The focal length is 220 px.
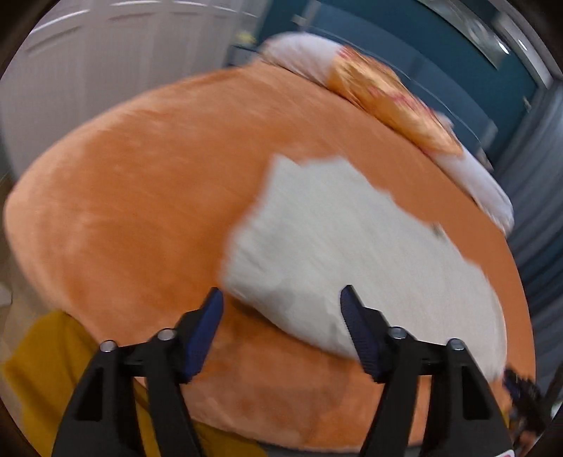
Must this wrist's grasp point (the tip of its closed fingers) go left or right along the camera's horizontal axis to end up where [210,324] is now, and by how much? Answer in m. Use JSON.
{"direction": "left", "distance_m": 0.035}

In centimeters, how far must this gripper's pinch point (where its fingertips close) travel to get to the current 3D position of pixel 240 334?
5.9

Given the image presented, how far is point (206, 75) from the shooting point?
1.523 feet

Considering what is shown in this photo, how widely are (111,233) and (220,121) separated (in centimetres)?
26.5

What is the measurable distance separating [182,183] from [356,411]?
29.4 centimetres

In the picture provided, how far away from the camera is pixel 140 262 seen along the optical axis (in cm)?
15.6

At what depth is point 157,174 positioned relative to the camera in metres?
0.21

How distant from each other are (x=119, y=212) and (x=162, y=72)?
49.68 inches

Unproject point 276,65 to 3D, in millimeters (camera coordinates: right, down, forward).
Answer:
(-29, -836, 830)

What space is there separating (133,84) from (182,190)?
3.588 ft

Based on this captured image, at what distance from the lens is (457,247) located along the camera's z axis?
1.289 ft

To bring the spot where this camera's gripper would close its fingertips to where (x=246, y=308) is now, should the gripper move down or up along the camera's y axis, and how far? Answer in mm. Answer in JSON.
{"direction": "down", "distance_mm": 24}

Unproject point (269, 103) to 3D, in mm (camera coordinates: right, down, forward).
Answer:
(-32, -317, 453)

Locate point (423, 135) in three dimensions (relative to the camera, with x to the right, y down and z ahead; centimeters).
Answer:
(64.0, -45.8, 76.1)

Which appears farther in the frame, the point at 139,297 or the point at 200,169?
the point at 200,169

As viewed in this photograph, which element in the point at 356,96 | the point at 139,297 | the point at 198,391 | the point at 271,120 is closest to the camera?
the point at 198,391

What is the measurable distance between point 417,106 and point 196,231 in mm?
1065

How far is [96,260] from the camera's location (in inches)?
5.40

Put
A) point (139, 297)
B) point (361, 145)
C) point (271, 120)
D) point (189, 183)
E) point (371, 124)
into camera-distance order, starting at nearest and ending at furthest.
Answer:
1. point (139, 297)
2. point (189, 183)
3. point (271, 120)
4. point (361, 145)
5. point (371, 124)

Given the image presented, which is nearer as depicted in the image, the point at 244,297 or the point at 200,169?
the point at 244,297

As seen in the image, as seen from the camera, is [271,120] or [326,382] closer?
[326,382]

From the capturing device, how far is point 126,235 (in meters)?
0.16

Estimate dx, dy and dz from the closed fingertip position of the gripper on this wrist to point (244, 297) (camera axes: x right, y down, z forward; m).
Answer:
(-0.028, 0.012, 0.027)

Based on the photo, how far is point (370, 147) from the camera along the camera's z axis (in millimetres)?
516

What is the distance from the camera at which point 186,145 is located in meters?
0.26

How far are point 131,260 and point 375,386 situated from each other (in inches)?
9.90

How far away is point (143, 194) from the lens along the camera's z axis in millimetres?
193
